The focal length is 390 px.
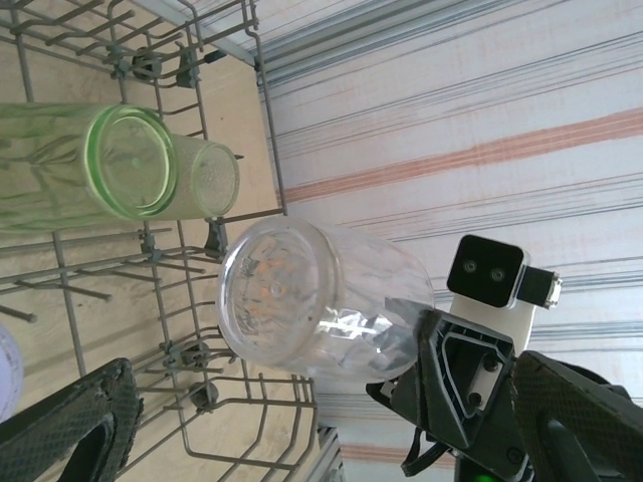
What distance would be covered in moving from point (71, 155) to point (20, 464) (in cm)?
15.8

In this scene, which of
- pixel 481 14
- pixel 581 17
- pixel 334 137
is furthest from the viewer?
pixel 334 137

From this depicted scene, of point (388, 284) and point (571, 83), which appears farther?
point (571, 83)

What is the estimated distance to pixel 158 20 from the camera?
41.0 cm

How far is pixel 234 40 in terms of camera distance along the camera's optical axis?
664mm

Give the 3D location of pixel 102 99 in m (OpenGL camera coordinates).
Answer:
(-0.221, 0.143, -0.400)

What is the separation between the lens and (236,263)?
151 millimetres

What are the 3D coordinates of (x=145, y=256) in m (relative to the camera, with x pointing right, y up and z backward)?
(-0.168, -0.018, -0.380)

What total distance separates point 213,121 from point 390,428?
0.63 meters

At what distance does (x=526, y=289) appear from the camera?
24.5cm

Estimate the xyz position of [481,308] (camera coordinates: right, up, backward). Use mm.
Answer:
(106, -45, -252)

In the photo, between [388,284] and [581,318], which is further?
[581,318]

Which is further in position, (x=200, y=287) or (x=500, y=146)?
(x=500, y=146)

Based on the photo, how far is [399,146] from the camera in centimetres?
67.9

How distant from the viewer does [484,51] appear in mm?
611

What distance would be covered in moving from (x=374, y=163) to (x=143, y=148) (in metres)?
0.53

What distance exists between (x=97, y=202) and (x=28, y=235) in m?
0.18

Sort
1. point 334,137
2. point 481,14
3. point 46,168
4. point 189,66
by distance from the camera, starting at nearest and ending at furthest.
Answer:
1. point 46,168
2. point 189,66
3. point 481,14
4. point 334,137

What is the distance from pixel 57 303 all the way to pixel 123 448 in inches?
11.87

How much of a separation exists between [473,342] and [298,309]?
11.1 centimetres

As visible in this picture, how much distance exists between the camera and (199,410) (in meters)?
0.43

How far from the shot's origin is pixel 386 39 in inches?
26.13

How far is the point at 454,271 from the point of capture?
0.857 ft
